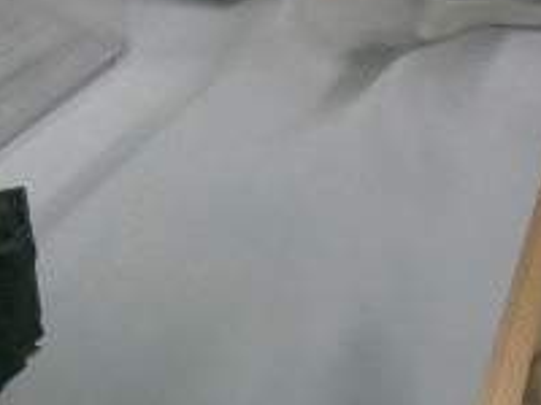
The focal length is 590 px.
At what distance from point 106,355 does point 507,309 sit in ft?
0.42

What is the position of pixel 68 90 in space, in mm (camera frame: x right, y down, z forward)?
(-80, -44, 231)

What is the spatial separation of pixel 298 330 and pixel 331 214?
1.99 inches

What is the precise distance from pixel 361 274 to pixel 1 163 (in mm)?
128

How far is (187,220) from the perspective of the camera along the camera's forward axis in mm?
199

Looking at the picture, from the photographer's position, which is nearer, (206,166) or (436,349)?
(436,349)

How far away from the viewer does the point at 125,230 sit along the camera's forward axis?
19.1 centimetres

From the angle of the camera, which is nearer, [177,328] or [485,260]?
[177,328]

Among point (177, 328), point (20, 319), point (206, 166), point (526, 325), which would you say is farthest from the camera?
point (206, 166)

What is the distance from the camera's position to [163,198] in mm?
203

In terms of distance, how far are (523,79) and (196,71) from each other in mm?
166

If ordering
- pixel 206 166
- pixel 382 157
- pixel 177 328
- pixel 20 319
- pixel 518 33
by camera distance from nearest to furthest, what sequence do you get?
pixel 20 319
pixel 177 328
pixel 206 166
pixel 382 157
pixel 518 33

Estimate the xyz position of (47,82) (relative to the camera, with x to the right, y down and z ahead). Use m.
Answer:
(-0.089, -0.048, 0.232)

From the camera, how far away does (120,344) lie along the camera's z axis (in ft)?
0.54

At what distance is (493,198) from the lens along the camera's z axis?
0.766 feet

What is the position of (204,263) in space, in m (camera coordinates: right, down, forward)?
(-0.021, 0.019, 0.188)

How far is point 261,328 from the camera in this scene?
0.578ft

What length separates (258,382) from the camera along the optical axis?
164 mm

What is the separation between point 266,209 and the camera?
0.685 ft

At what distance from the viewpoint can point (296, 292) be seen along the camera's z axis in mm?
187

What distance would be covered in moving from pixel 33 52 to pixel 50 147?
56 millimetres

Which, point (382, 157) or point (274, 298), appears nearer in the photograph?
point (274, 298)

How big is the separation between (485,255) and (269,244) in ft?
0.26
